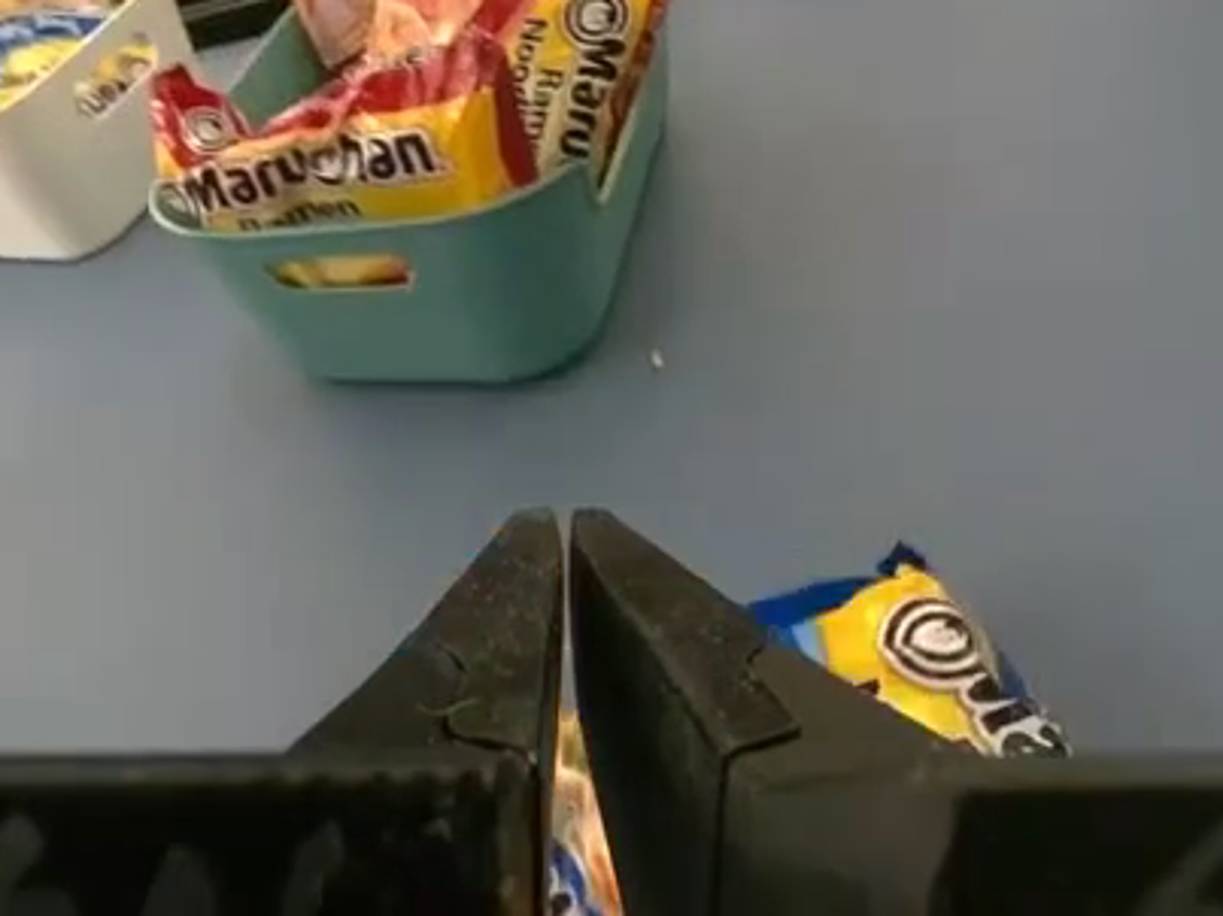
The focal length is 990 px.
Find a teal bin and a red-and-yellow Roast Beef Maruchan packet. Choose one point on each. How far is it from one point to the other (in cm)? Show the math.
Teal bin: pixel (496, 313), depth ≈ 28.7 cm
Red-and-yellow Roast Beef Maruchan packet: pixel (399, 144), depth ≈ 25.0 cm
Gap across the image ≈ 4.8 cm
Depth gap = 28.7 - 25.0 = 3.7 cm
Total distance = sqrt(gap across the image^2 + depth gap^2) = sqrt(4.8^2 + 3.7^2) = 6.1 cm
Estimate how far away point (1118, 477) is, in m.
0.236
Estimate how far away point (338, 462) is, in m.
0.318
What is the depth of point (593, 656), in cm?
8.7
